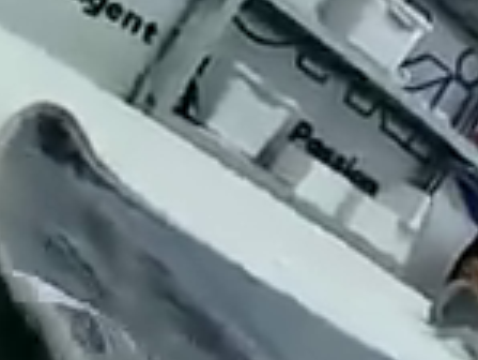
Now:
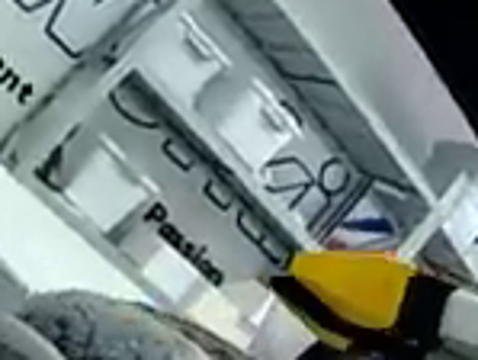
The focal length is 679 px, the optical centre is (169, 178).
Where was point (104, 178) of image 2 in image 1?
[243, 104]
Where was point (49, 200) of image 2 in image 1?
[192, 136]
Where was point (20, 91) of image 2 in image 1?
[145, 32]
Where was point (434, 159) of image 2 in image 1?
out of view
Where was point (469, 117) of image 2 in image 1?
out of view
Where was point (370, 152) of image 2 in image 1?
out of view
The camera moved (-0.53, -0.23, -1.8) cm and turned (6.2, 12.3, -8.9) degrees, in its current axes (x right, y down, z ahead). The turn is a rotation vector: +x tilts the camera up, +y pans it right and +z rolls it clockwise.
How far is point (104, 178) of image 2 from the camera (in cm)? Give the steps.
In image 1: (243, 104)
Lens distortion: small
Without the rotation = (243, 104) rotated by (-6.2, -12.3, 8.9) degrees = (102, 179)
Disparity in x = 102 - 104 = -2 px, too small to triangulate
Estimated depth ≈ 251.5 cm
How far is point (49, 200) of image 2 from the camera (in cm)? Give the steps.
In image 1: (192, 136)
Lens distortion: small
Without the rotation = (192, 136) rotated by (-6.2, -12.3, 8.9) degrees = (46, 202)
Disparity in x = 46 - 49 = -3 px, too small to triangulate
Estimated depth ≈ 232.2 cm
